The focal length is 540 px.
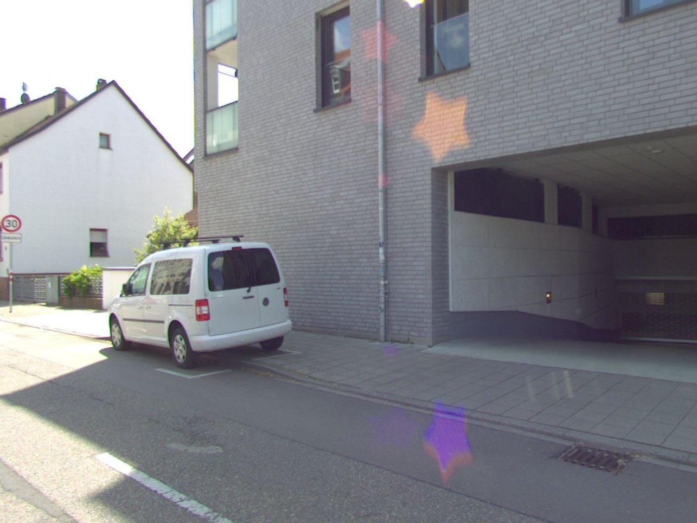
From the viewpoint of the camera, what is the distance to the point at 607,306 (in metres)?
18.5

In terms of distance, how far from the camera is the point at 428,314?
361 inches

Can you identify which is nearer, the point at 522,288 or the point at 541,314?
the point at 522,288

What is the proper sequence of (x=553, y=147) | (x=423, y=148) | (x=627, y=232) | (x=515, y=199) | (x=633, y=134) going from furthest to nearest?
(x=627, y=232) > (x=515, y=199) > (x=423, y=148) > (x=553, y=147) > (x=633, y=134)

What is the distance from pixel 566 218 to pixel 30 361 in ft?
38.9

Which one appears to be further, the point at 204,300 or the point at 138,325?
the point at 138,325

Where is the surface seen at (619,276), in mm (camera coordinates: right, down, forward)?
(10554, 569, 20420)

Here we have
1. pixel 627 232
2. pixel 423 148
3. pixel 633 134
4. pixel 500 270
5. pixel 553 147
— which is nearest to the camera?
pixel 633 134

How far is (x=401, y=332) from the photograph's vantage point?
9.55 m

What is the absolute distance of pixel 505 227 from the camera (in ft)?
35.8

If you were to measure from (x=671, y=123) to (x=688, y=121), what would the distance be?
20cm

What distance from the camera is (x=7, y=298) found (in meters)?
26.3

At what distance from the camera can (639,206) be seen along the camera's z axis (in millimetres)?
18168

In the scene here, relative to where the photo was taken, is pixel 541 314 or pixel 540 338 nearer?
pixel 540 338

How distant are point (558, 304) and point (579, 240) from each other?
6.76 ft

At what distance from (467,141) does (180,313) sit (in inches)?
203

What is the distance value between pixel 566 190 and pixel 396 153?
6.13 meters

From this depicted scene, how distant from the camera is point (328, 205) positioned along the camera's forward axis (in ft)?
35.8

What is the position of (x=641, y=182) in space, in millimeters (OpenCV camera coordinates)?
(7491, -1970, 13351)

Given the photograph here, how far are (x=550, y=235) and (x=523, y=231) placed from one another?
1.46 m

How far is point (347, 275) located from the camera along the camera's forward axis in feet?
34.5

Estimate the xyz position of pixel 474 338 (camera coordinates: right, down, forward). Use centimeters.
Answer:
(239, 141, 1005)

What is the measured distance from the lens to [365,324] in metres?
10.2
